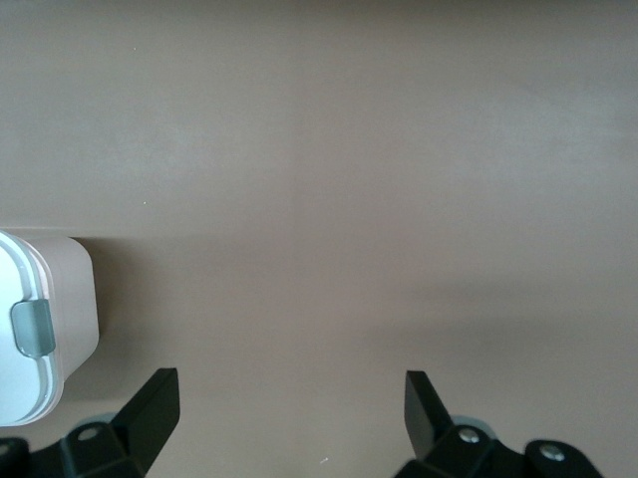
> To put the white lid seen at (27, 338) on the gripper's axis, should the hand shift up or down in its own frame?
down
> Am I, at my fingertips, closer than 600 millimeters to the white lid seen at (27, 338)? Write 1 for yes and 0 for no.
1
